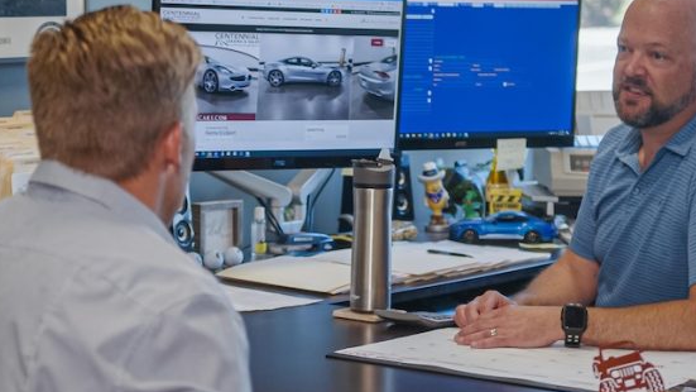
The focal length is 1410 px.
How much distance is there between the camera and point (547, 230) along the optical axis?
3316 mm

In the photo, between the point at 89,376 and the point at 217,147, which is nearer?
the point at 89,376

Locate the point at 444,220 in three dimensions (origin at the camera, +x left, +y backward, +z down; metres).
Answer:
(-0.24, -3.51, 0.06)

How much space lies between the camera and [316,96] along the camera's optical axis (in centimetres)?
313

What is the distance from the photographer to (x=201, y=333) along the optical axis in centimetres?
131

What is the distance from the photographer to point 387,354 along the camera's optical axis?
2.15 meters

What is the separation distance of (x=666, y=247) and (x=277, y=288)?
73cm

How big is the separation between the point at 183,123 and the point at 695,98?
4.45ft

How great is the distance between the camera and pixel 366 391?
6.40 feet

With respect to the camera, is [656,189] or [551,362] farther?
[656,189]

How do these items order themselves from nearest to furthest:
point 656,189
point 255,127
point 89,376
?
point 89,376 < point 656,189 < point 255,127

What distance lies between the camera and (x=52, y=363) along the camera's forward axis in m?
1.31

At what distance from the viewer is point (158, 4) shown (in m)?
2.86

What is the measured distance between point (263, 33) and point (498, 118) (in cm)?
75

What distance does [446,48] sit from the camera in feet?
11.2

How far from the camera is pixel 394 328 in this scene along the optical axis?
2.40m

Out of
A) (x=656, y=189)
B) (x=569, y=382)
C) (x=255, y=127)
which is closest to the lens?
(x=569, y=382)

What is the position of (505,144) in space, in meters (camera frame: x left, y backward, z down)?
(-0.39, -3.52, -0.13)

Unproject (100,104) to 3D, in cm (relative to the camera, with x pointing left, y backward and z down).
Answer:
(25, -143, -9)

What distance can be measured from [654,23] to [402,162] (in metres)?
1.13

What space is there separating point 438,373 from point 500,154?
1.54 metres

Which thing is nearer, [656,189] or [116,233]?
[116,233]

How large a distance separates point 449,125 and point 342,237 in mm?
399
